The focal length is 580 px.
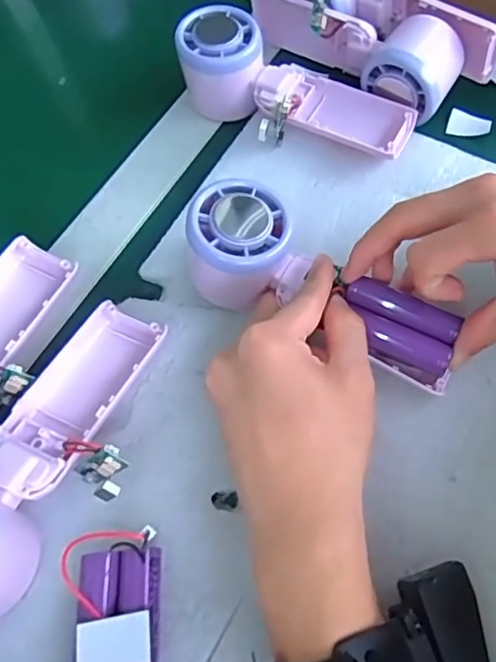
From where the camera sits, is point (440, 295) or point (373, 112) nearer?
point (440, 295)

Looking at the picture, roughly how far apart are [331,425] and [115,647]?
132 mm

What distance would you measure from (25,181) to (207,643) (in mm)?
751

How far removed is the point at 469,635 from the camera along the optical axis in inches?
9.55

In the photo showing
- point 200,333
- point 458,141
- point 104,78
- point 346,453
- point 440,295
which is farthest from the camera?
point 104,78

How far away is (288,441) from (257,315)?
0.330 ft

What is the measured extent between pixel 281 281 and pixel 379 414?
0.293 ft

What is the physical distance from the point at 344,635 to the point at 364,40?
1.174 ft

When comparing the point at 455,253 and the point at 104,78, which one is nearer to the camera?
the point at 455,253

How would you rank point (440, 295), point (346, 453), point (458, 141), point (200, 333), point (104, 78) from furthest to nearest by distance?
1. point (104, 78)
2. point (458, 141)
3. point (200, 333)
4. point (440, 295)
5. point (346, 453)

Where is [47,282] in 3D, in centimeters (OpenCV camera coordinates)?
(-11.2, -2.9, 36.0)

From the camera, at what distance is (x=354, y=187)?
1.222ft

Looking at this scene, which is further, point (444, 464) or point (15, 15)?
point (15, 15)

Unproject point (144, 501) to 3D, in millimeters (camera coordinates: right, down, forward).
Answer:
(-48, 85, 308)

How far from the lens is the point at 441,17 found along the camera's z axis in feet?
1.194

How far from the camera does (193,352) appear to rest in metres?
0.339

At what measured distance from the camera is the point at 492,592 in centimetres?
26.6

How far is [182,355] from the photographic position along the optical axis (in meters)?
0.339

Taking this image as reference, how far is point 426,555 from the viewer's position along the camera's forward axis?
27.7cm

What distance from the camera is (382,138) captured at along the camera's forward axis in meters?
0.384

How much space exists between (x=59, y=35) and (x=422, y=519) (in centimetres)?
75.1

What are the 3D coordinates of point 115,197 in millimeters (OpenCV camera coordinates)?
(-84, -90, 402)

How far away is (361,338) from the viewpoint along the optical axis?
0.900 ft
